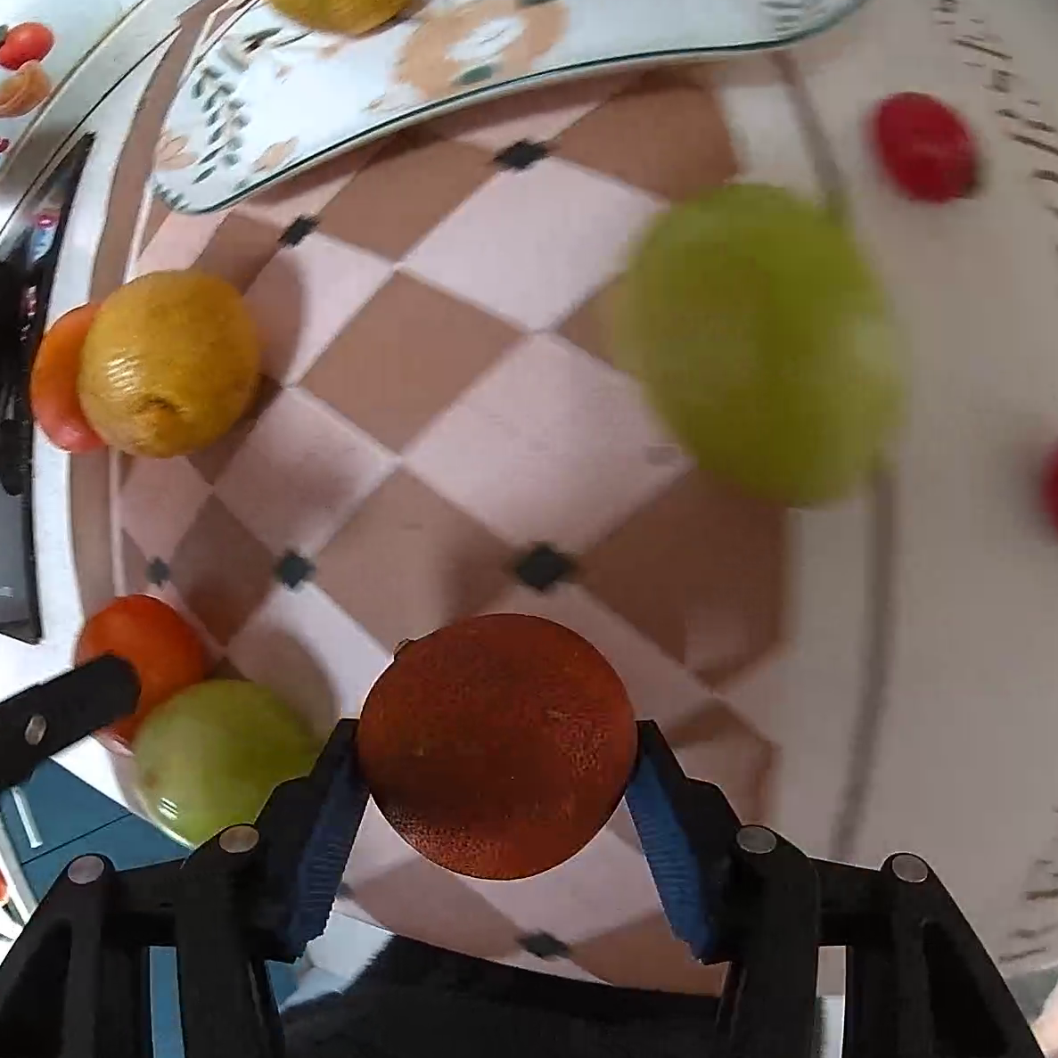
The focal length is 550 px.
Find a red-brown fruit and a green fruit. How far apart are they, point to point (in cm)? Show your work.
Red-brown fruit: pixel (496, 742), depth ≈ 9.1 cm
Green fruit: pixel (754, 324), depth ≈ 7.0 cm
Difference across the image ≈ 7.7 cm
Depth difference = 9.1 − 7.0 = 2.1 cm
Total distance = √(difference across the image² + depth difference²) = √(7.7² + 2.1²) = 8.0 cm
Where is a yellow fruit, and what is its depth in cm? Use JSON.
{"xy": [169, 373], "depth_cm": 12.4}
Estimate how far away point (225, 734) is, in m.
0.14
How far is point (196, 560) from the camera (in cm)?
19.0
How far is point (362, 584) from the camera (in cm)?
15.9
